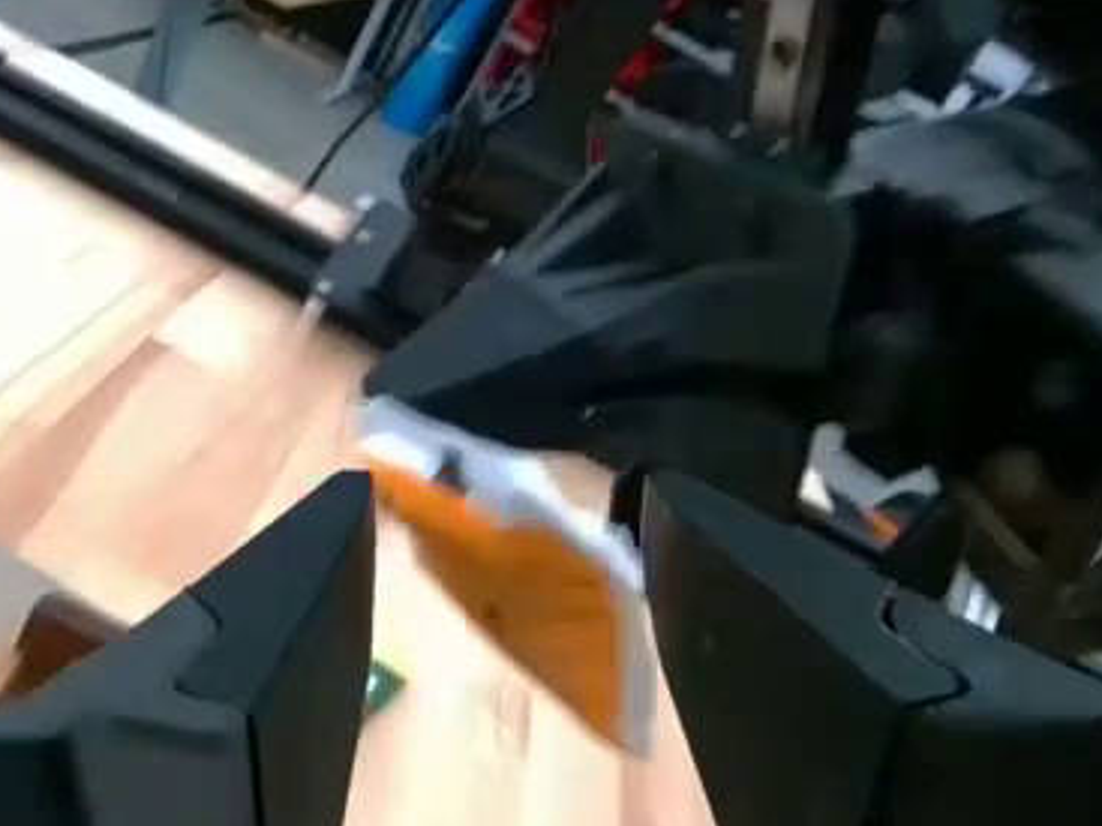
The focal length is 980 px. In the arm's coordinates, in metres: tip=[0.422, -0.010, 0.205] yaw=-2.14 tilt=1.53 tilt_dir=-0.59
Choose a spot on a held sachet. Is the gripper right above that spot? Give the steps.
Held sachet: pixel (526, 590)
Going straight down, the gripper lands: below the picture
Offset right in the picture ≈ 0.018 m
Offset up in the picture ≈ 0.026 m
Picture right, in the arm's axes = (cos(yaw), sin(yaw)) = (cos(-2.14), sin(-2.14)) = (-0.539, -0.842)
Picture up, in the arm's axes = (-sin(yaw), cos(yaw)) = (0.842, -0.539)
Move = offset right × picture right + offset up × picture up = 0.018 × (-0.539, -0.842) + 0.026 × (0.842, -0.539) = (0.012, -0.029) m
New position = tip + move = (0.422, -0.010) + (0.012, -0.029) = (0.434, -0.039) m
Distance to move = √(0.012² + (-0.029)²) = 0.031 m
Lined up (within 0.02 m)? 0.031 ≥ 0.02, so no
